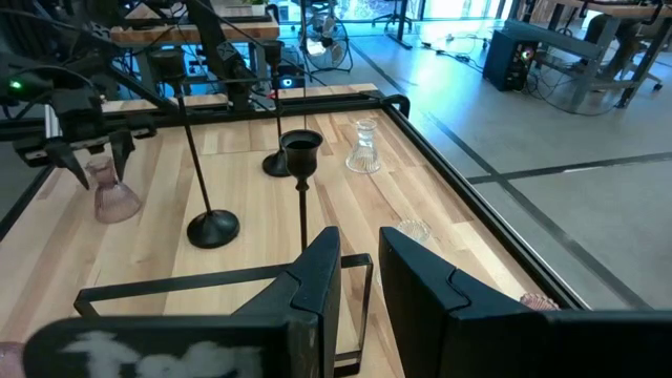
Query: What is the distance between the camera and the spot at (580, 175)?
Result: About 230 cm.
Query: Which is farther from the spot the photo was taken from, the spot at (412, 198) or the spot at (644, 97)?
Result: The spot at (644, 97).
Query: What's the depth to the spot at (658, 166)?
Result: About 242 cm.
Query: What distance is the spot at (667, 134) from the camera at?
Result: About 281 cm.
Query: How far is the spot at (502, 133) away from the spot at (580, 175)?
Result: About 66 cm.
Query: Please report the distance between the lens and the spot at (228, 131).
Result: About 79 cm.
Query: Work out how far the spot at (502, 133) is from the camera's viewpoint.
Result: About 278 cm.
